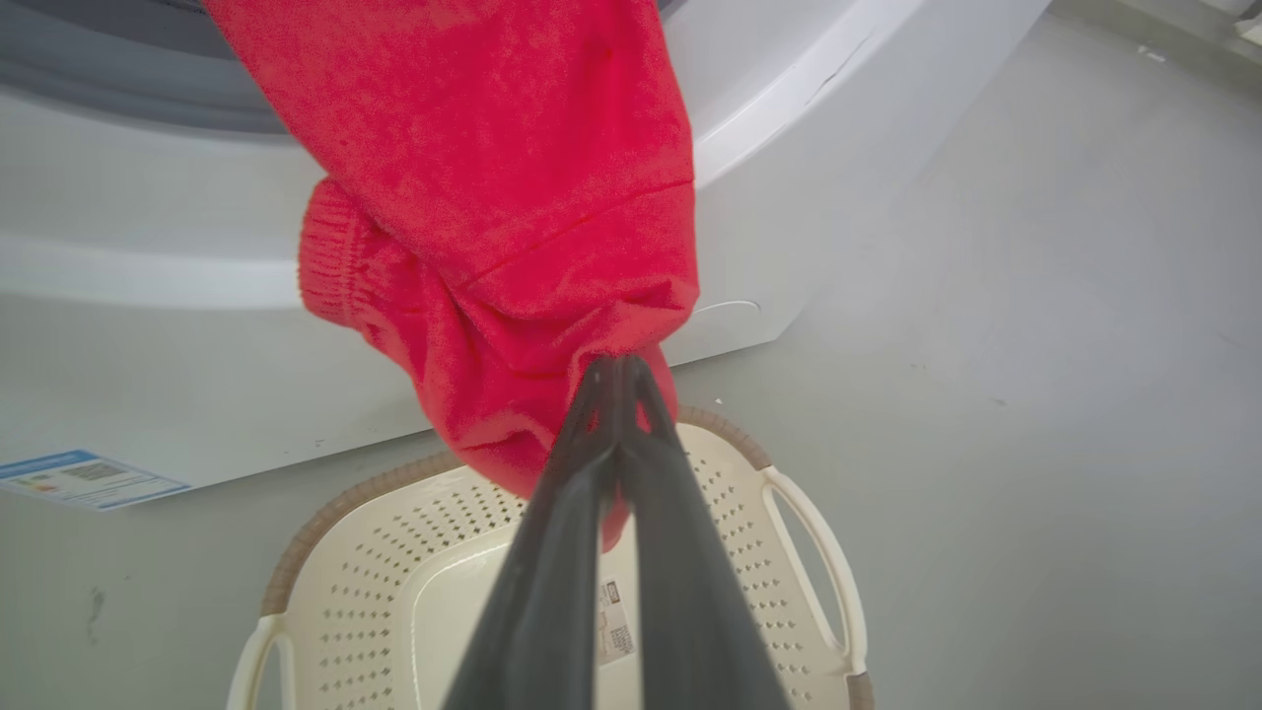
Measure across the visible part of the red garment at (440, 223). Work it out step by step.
True size ≈ 13.1 cm
Edge pixels: (299, 270), (691, 141)
Size in the image = sqrt((691 - 299)^2 + (270 - 141)^2) = 413 px
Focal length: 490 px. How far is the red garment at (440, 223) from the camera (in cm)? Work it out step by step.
Depth = focal length * true size / size in the image = 490 * 13.1 / 413 = 15.5 cm
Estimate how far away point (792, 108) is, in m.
0.228
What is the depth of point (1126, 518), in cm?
48.5
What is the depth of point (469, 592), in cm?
38.6
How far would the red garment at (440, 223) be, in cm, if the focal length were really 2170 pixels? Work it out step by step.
Depth = focal length * true size / size in the image = 2170 * 13.1 / 413 = 68.8 cm
